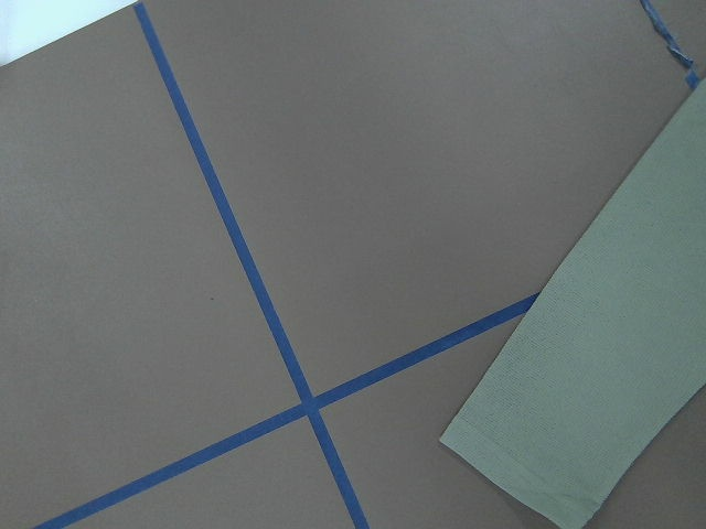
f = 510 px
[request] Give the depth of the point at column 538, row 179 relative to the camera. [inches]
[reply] 16.6 in
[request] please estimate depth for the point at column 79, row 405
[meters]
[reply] 0.421 m
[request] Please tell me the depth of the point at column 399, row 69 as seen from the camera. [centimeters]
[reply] 44.6 cm
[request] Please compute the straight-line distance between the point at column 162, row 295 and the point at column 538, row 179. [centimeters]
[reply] 32.7 cm
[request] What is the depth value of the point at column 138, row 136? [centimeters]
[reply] 45.4 cm
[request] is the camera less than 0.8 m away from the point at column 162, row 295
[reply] yes
